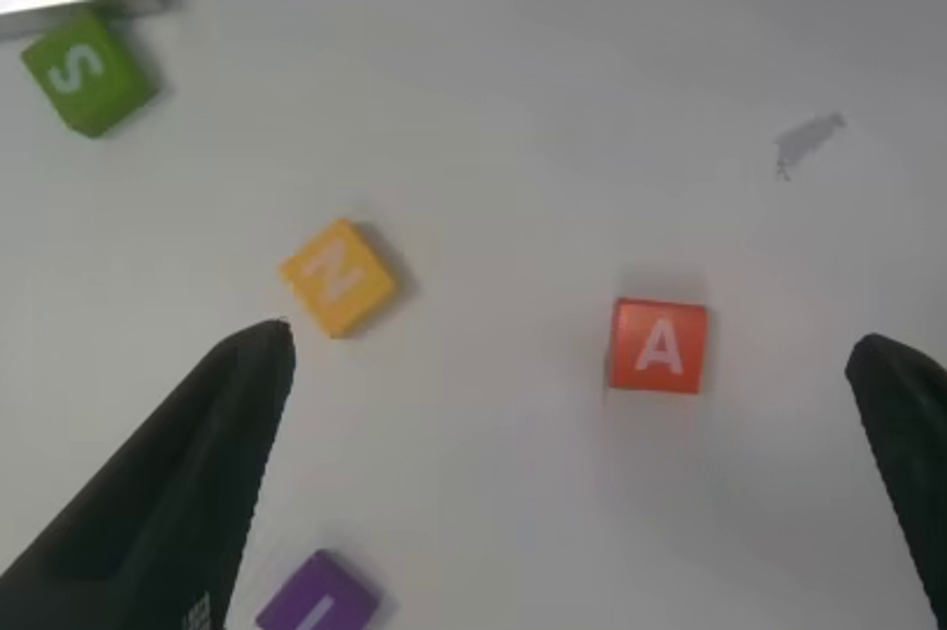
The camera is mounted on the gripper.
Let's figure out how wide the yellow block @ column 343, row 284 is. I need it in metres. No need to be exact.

0.03 m

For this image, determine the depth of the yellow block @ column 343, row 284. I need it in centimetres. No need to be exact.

25 cm

